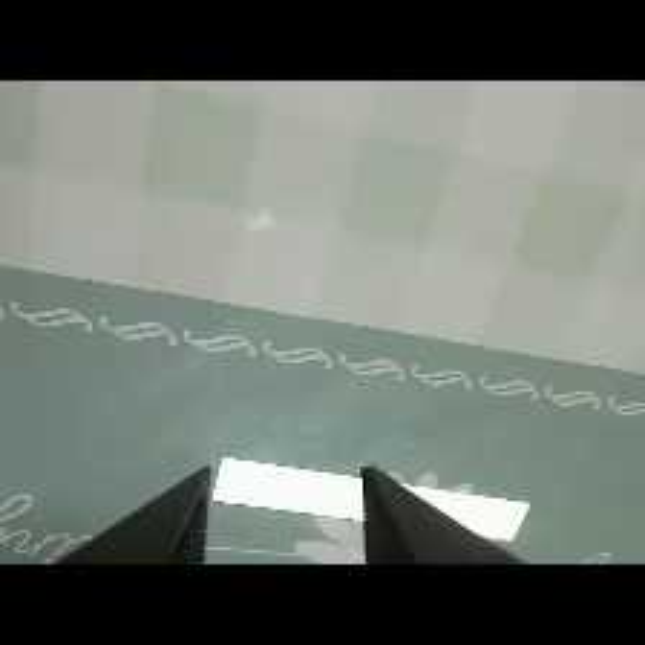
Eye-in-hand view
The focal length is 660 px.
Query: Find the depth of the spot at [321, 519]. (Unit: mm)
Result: Its depth is about 353 millimeters.
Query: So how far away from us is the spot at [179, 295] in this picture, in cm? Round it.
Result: Estimated at 29 centimeters.
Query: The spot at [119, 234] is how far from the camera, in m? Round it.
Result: 0.27 meters, roughly.
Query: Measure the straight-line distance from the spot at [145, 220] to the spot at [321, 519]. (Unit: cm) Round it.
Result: About 18 centimeters, straight-line.
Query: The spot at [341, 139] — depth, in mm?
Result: I'd estimate 268 millimeters.
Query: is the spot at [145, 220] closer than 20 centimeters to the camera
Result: No.
